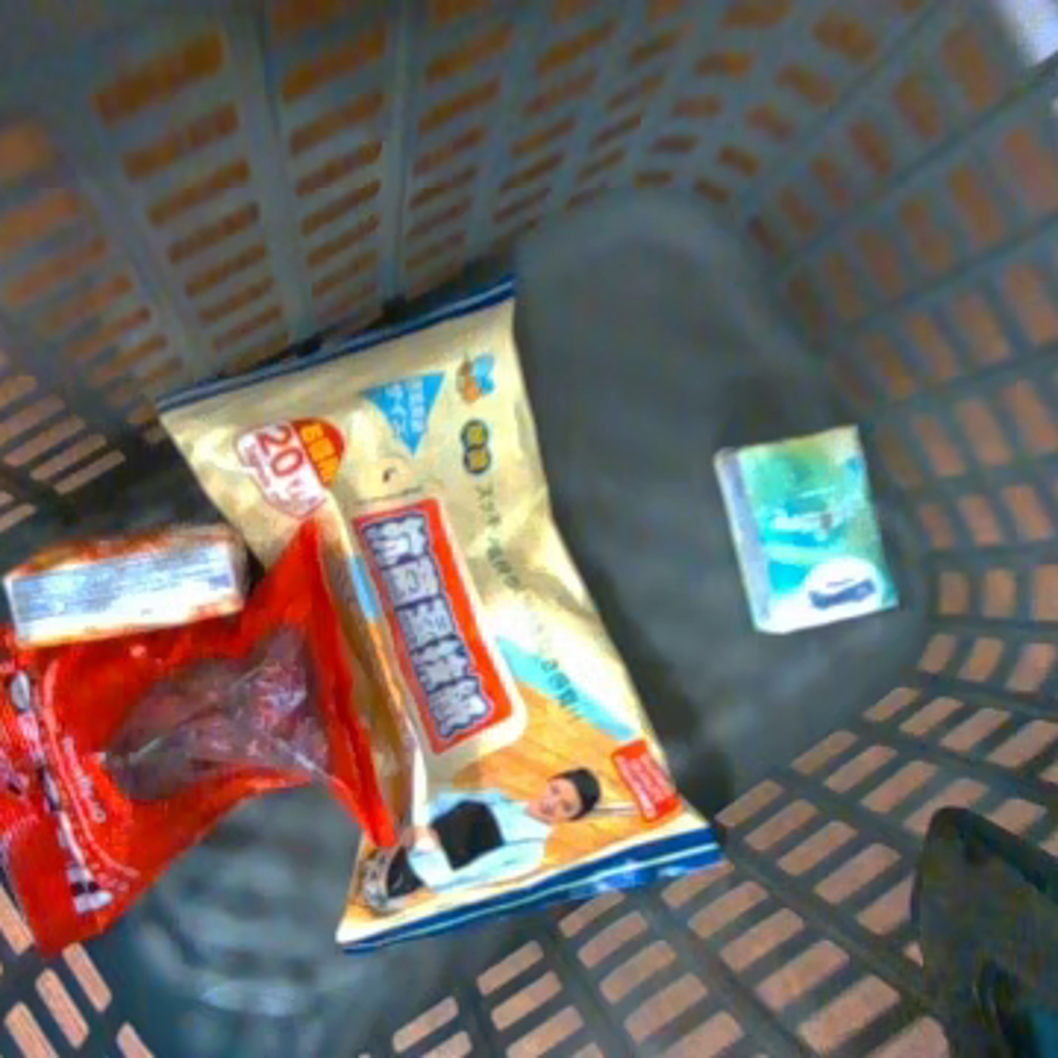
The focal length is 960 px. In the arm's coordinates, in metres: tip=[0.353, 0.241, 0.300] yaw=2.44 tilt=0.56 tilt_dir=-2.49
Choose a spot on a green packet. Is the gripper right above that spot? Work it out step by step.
Green packet: pixel (794, 486)
Going straight down, the gripper lands at: (362, 693)
Error right in the picture ≈ 0.167 m
Error up in the picture ≈ 0.077 m
Picture right, in the arm's axes = (cos(yaw), sin(yaw)) = (cos(2.44), sin(2.44)) = (-0.764, 0.645)
Picture up, in the arm's axes = (-sin(yaw), cos(yaw)) = (-0.645, -0.764)
Move = error right × picture right + error up × picture up = 0.167 × (-0.764, 0.645) + 0.077 × (-0.645, -0.764) = (-0.177, 0.049) m
Target = tip + move = (0.353, 0.241) + (-0.177, 0.049) = (0.176, 0.290) m
Distance to move = √((-0.177)² + 0.049²) = 0.184 m
Lined up (within 0.02 m)? 0.184 ≥ 0.02, so no
